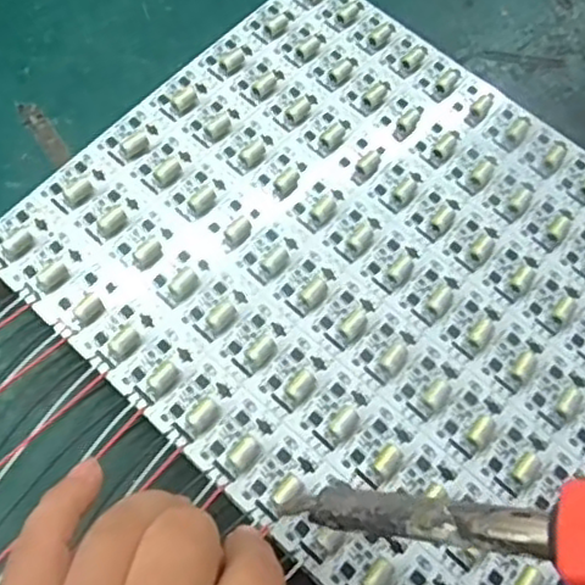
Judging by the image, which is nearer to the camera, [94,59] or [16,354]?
[16,354]

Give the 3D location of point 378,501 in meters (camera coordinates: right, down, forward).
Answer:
(0.028, 0.066, 0.244)

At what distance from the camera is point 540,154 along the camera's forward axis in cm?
36.8

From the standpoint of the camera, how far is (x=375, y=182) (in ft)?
1.15

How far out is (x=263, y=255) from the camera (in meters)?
0.33

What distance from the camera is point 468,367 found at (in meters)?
0.32

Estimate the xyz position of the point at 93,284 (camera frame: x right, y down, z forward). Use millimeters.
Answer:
(-88, -5, 322)

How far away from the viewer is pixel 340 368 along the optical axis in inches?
12.49

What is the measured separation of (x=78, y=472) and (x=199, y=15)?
267 mm

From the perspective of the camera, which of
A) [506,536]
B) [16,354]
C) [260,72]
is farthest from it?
[260,72]

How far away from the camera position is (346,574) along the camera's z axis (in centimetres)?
29.1

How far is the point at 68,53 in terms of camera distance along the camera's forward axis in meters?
0.39

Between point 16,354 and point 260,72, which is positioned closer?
point 16,354

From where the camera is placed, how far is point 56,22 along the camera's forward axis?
0.40 metres

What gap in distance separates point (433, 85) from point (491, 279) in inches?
4.43

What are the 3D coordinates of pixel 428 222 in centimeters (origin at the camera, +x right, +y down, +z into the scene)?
(6.5, -3.4, 34.5)

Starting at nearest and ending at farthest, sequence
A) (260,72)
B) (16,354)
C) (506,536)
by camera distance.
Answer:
(506,536), (16,354), (260,72)

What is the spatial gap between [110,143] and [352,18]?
6.02 inches

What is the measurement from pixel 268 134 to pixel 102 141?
81 millimetres

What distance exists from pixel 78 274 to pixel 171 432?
0.08 metres

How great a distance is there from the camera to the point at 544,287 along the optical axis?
0.34 m

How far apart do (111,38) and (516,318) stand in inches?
10.40
